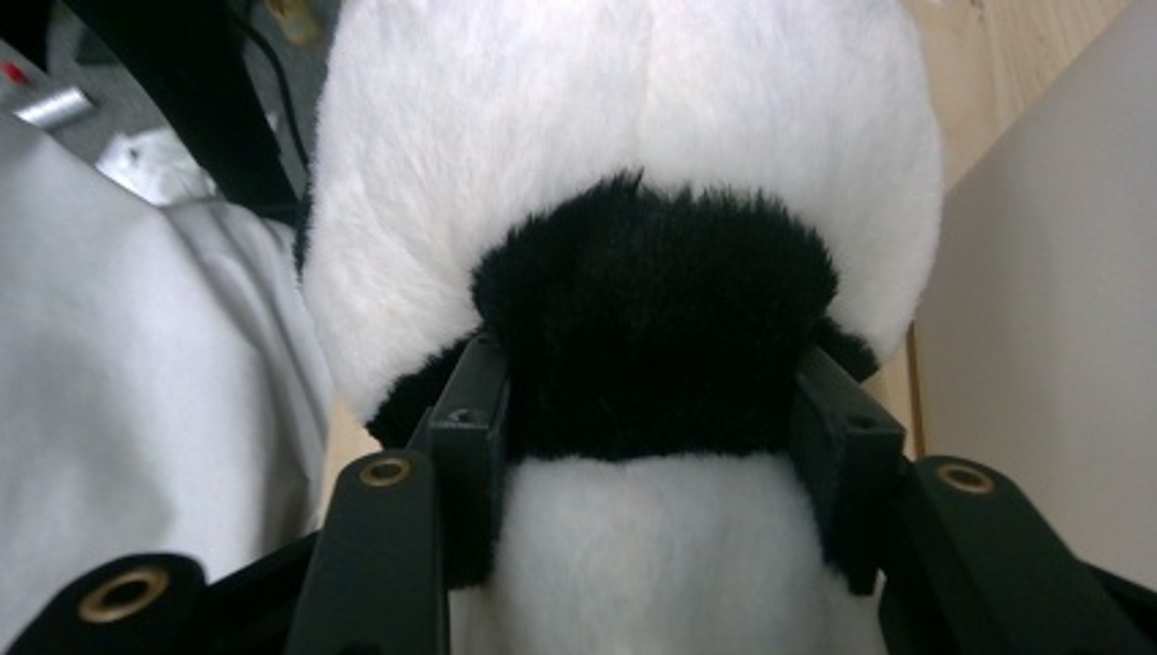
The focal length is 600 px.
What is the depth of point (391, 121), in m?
0.09
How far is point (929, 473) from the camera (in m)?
0.07
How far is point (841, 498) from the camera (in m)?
0.07
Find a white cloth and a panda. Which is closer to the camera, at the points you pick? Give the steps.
White cloth: pixel (167, 377), depth ≈ 26.7 cm
Panda: pixel (628, 184), depth ≈ 8.2 cm
Depths: 8.2 < 26.7
Answer: panda
